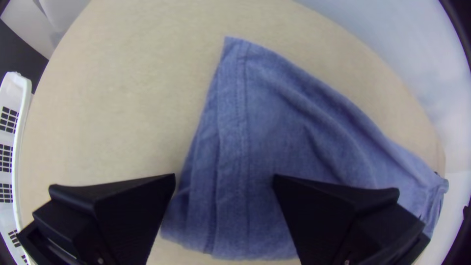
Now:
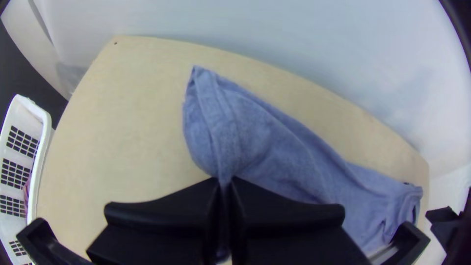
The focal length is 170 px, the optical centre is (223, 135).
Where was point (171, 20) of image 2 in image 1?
out of view
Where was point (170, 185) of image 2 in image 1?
[167, 157]
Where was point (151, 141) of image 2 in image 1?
[141, 90]
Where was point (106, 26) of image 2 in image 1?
out of view
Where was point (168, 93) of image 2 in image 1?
[169, 26]
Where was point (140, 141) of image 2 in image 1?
[124, 91]
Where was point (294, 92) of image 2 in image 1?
[338, 39]
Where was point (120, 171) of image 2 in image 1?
[97, 137]
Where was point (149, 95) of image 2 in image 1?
[144, 31]
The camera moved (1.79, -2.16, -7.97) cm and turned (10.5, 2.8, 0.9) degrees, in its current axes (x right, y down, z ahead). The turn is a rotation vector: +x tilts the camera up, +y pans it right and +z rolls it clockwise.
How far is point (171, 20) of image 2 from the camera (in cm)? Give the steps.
Same point in image 1: out of view, so can't triangulate
Depth: about 24.3 cm
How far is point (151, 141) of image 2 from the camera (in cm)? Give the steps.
Same point in image 1: (141, 90)
Lens distortion: too large to triangulate
Depth: about 21.0 cm
